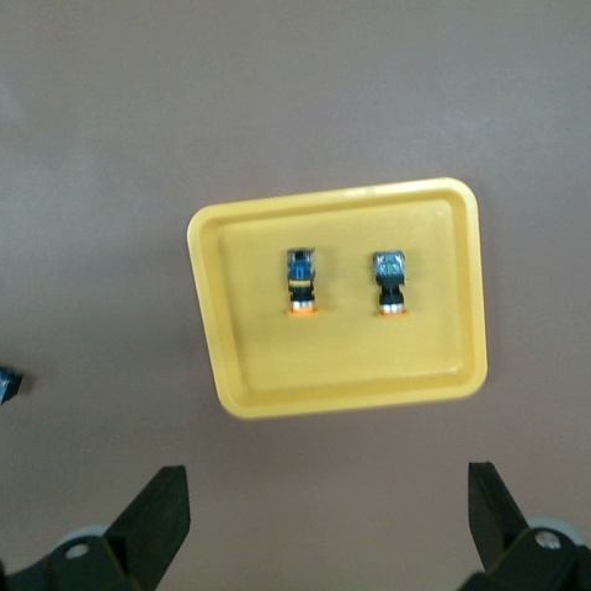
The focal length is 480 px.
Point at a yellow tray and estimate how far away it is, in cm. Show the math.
Position in the image: (341, 357)
Opposite edges: (202, 316), (481, 284)
Size in pixels = √((481 − 202)² + (316 − 284)²) = 281 px
Actual size ≈ 33.2 cm
Depth = focal length × actual size / size in pixels = 480 × 33.2 / 281 = 56.7 cm
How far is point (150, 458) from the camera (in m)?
0.64
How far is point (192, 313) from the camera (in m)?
0.60
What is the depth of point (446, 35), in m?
0.52
